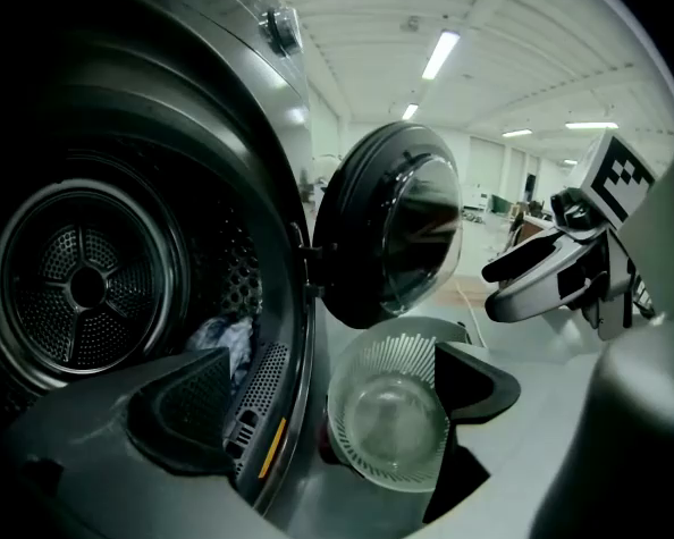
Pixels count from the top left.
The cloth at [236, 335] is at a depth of 31.0 cm.
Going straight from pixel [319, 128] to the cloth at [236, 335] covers 374.1 cm.
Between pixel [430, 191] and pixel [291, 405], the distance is 45.8 cm.
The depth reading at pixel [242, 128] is 9.9 cm.
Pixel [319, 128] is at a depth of 272.6 cm.
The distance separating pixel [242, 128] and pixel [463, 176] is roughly 632.8 cm.
